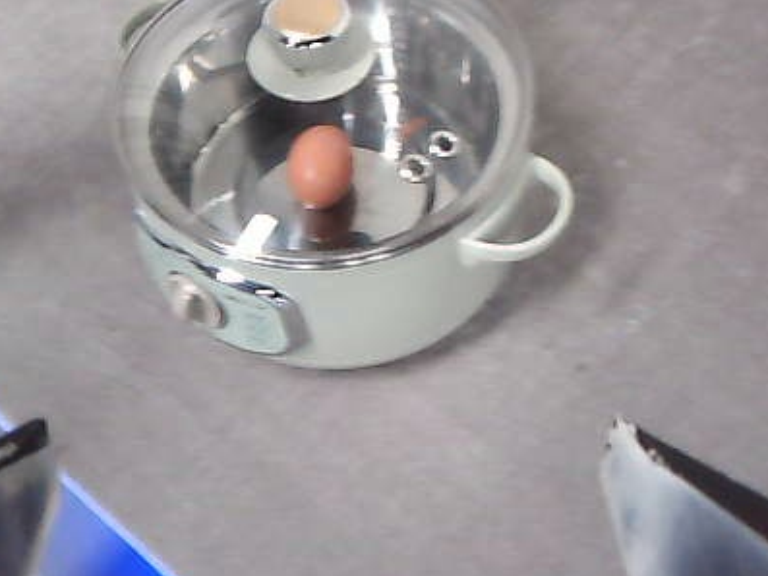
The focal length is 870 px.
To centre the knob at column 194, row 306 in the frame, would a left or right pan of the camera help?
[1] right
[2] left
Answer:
2
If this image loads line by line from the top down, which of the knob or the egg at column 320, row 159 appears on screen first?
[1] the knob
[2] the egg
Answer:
2
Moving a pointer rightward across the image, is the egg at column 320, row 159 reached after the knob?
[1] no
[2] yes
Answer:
2
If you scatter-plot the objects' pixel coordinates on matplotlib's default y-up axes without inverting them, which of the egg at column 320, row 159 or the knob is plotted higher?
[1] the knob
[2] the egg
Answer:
1
